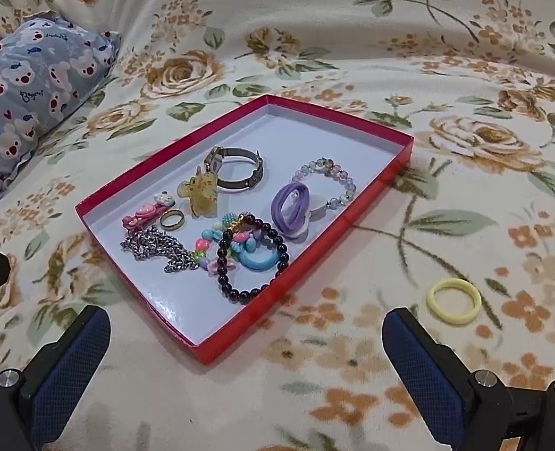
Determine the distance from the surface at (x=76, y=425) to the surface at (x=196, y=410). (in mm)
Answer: ~82mm
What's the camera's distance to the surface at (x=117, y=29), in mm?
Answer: I'd say 634mm.
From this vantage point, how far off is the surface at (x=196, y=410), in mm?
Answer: 161mm from the camera.
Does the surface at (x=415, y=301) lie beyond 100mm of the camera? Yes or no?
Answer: yes
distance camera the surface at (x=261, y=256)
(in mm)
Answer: It's 252mm away.
